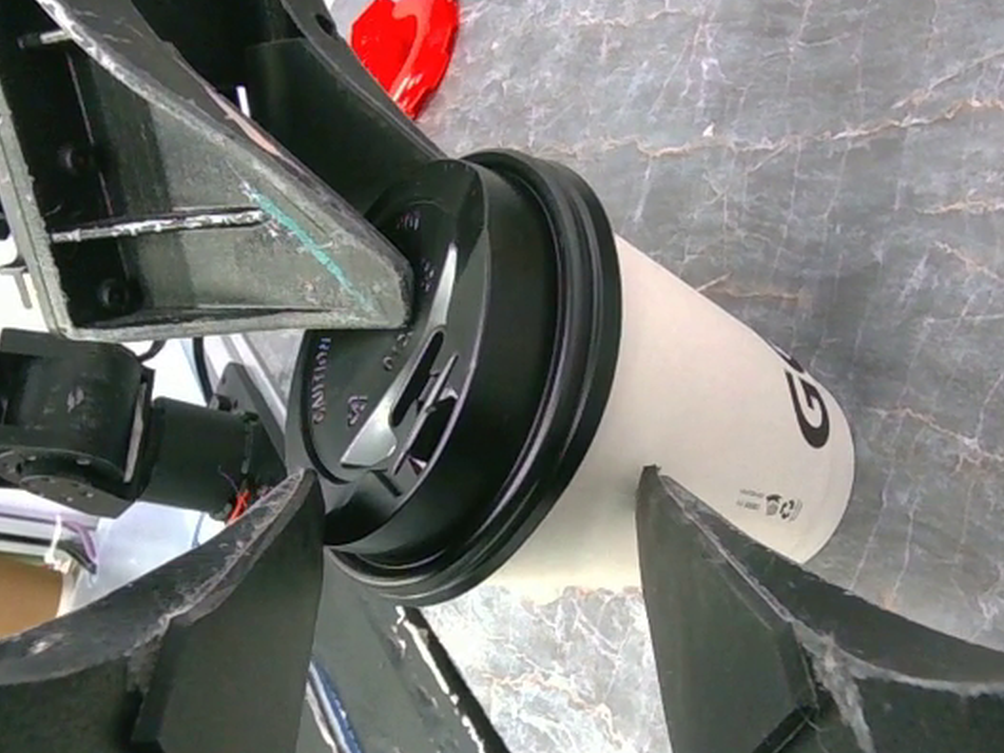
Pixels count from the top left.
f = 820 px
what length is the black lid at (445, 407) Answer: 8.2 centimeters
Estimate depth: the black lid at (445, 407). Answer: 13.4 centimeters
